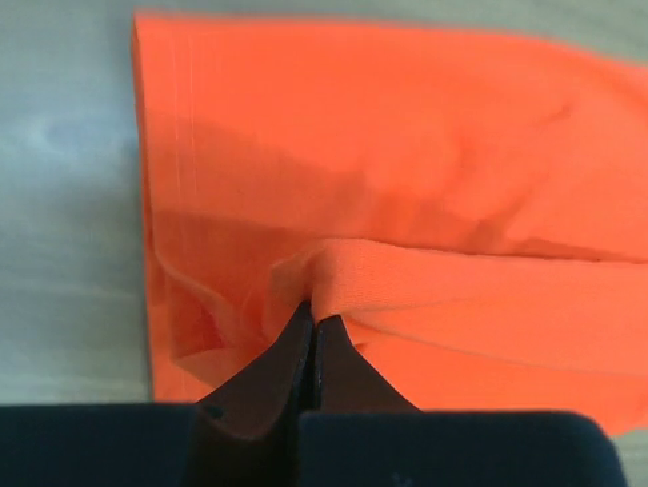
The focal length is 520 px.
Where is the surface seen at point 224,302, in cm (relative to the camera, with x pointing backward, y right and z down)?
(-20.3, -3.8, 2.3)

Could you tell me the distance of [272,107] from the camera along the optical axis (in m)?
0.212

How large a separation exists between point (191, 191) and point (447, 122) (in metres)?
0.119

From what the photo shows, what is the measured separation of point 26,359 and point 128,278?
46 mm

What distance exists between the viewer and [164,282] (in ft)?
0.665

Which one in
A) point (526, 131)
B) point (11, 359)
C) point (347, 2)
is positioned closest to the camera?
point (11, 359)

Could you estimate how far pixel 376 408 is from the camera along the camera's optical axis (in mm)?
76

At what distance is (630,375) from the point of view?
28.8 cm

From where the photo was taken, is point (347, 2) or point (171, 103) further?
point (347, 2)

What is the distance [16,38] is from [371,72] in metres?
0.133

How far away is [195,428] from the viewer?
0.037 metres

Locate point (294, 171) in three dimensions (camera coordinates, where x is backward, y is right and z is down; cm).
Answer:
(-21.7, -1.2, -3.0)

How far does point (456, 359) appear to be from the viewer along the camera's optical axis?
251 millimetres

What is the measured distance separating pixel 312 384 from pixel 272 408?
0.85 inches

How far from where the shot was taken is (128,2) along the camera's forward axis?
0.194 metres

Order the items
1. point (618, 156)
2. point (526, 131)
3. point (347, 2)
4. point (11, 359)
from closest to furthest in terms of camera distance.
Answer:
point (11, 359) < point (347, 2) < point (526, 131) < point (618, 156)

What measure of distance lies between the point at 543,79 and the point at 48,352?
0.248m

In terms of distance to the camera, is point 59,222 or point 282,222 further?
point 282,222

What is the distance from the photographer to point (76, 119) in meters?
0.192

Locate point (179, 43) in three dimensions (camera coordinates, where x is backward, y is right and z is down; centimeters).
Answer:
(-19.8, -5.4, -7.5)

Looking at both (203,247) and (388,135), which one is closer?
(203,247)

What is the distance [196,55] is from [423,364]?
168 mm

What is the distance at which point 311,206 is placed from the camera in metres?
0.221
